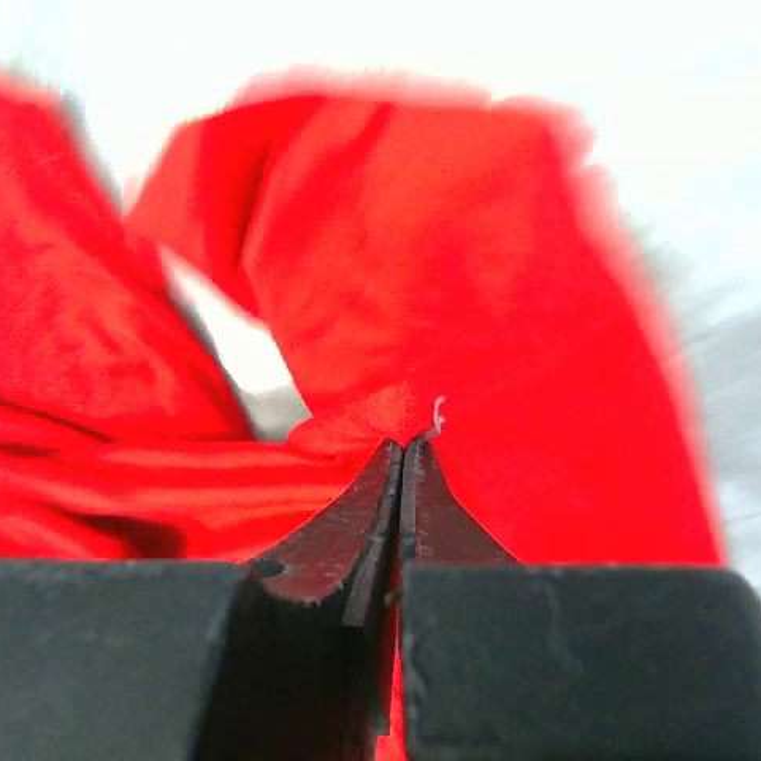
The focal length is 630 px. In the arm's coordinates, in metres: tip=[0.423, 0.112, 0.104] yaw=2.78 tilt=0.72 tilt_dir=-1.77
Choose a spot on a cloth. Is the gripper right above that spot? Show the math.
Cloth: pixel (420, 244)
Spot straight below the gripper: (445, 393)
Gap right in the picture: about -0.008 m
Gap up in the picture: about 0.053 m
Picture right, in the arm's axes = (cos(yaw), sin(yaw)) = (cos(2.78), sin(2.78)) = (-0.935, 0.354)
Picture up, in the arm's axes = (-sin(yaw), cos(yaw)) = (-0.354, -0.935)
Move = gap right * picture right + gap up * picture up = -0.008 * (-0.935, 0.354) + 0.053 * (-0.354, -0.935) = (-0.011, -0.052) m
Goal = tip + move = (0.423, 0.112) + (-0.011, -0.052) = (0.412, 0.060) m
Distance to move = sqrt((-0.011)^2 + (-0.052)^2) = 0.053 m
Lined up (within 0.02 m)? 0.053 >= 0.02, so no
